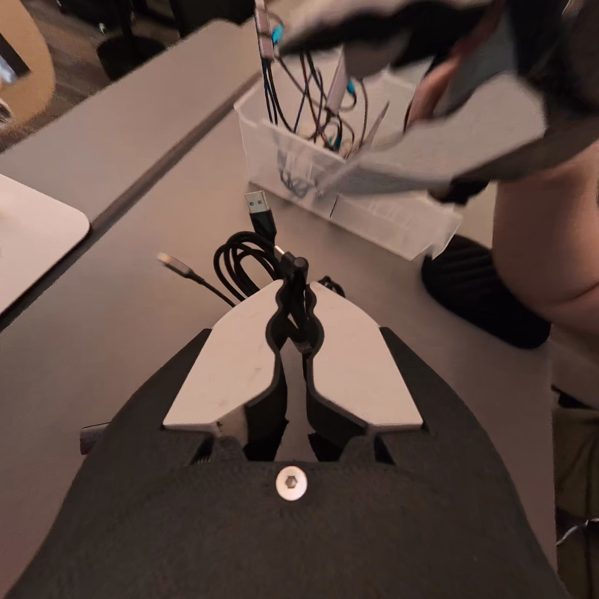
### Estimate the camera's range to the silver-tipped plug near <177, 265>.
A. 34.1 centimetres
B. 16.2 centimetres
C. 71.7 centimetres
B

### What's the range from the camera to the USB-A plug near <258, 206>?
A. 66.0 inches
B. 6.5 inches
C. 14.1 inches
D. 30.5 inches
B

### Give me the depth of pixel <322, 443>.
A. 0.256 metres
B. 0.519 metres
A

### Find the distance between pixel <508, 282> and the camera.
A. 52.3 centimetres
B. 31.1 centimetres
B

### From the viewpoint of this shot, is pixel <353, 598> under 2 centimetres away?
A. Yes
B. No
B

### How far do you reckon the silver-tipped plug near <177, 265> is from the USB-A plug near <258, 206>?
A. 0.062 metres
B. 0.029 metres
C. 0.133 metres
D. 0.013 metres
A

